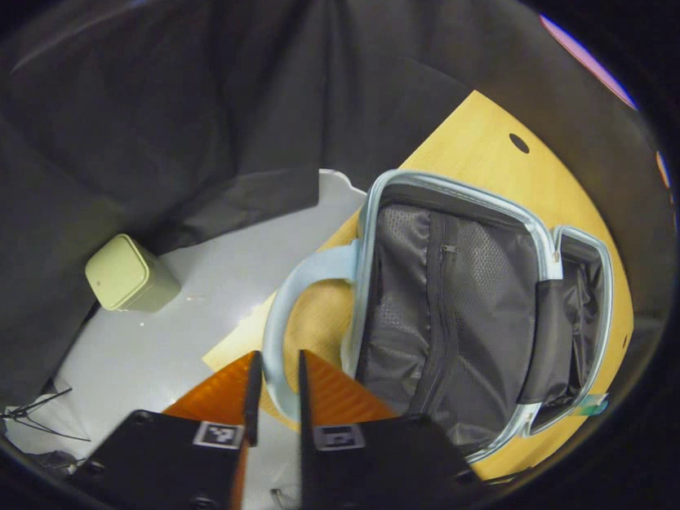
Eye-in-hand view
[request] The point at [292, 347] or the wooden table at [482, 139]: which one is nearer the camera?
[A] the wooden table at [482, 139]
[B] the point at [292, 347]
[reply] [B]
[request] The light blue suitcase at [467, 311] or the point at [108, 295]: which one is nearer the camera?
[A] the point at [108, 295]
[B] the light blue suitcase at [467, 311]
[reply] [B]
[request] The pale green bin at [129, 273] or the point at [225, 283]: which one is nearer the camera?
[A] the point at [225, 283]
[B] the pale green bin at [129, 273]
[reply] [B]
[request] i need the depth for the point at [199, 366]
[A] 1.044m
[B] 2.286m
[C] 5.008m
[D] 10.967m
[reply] [A]
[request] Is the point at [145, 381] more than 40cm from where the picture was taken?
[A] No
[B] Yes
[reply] [B]
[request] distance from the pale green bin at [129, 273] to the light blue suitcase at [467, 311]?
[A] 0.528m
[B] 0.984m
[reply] [B]
